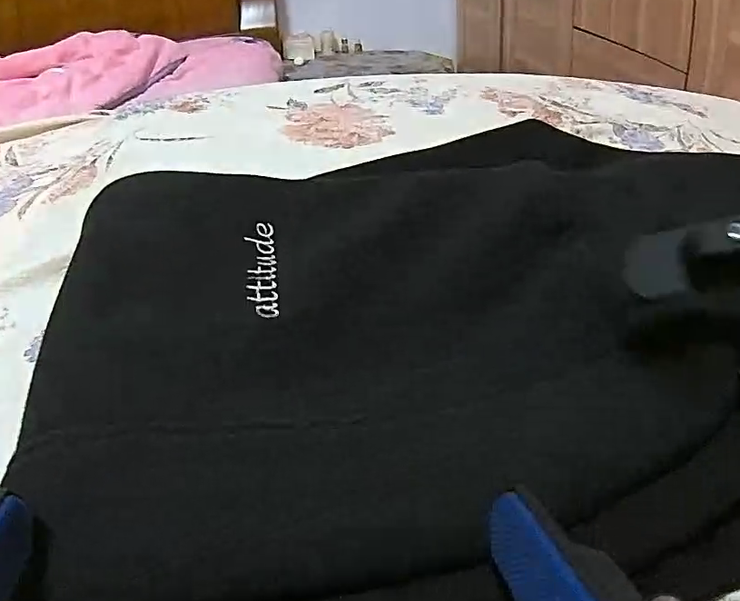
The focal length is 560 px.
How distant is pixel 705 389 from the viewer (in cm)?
16.3

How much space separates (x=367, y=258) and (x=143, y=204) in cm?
10.3

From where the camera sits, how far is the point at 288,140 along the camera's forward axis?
1.366ft

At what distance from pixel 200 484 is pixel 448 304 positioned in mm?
104

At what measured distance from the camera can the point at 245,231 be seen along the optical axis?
216mm

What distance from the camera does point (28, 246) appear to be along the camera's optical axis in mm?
301

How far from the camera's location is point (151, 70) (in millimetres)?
1108

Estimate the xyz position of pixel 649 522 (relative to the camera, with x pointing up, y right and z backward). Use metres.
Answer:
(-0.060, 0.083, -0.138)

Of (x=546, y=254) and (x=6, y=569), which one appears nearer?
(x=6, y=569)

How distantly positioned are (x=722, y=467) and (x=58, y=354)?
0.713 ft

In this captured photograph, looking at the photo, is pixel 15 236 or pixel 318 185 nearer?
pixel 318 185

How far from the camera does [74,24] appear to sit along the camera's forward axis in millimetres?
1389

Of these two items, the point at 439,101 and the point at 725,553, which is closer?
the point at 725,553

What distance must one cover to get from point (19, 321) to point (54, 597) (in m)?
0.18

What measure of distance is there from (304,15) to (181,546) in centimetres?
186.7

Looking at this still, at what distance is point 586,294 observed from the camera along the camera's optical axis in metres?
0.20

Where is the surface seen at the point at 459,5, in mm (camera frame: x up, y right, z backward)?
(974, 335, -1677)

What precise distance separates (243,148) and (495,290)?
273mm

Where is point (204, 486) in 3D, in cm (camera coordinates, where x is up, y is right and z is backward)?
(-4.5, -3.9, -12.5)

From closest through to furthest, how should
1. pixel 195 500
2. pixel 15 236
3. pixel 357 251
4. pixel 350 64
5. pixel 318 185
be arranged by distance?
pixel 195 500 → pixel 357 251 → pixel 318 185 → pixel 15 236 → pixel 350 64

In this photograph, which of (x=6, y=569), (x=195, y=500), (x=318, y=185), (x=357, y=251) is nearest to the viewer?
(x=6, y=569)

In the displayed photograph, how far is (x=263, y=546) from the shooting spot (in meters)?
0.12

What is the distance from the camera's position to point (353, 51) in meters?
1.71
